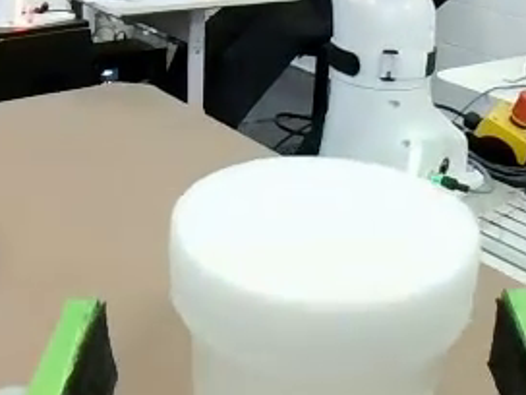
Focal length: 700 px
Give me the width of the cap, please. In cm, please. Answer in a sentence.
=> To grasp the cap, the gripper must open about 4.5 cm.
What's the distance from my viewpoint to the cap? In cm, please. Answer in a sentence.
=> The image puts the cap at a depth of 10.0 cm.
